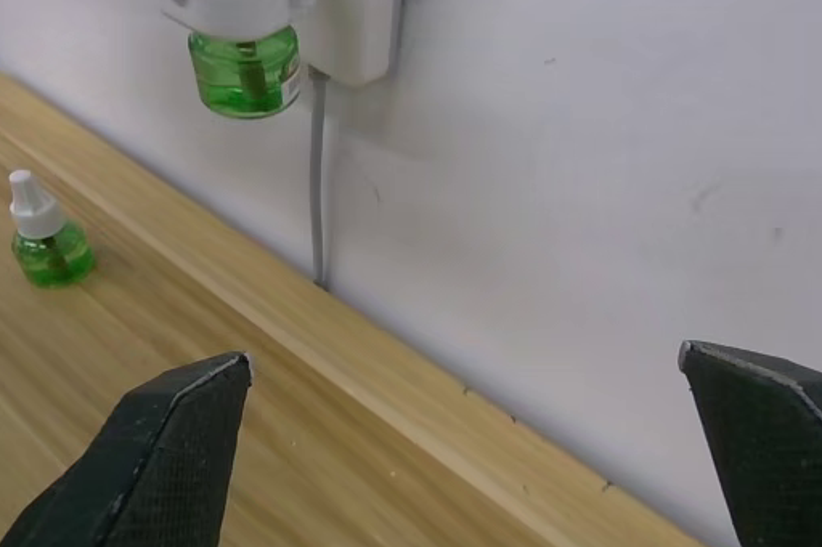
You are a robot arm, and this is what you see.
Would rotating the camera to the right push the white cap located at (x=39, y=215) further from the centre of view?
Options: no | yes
yes
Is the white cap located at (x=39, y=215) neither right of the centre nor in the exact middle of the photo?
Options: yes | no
yes
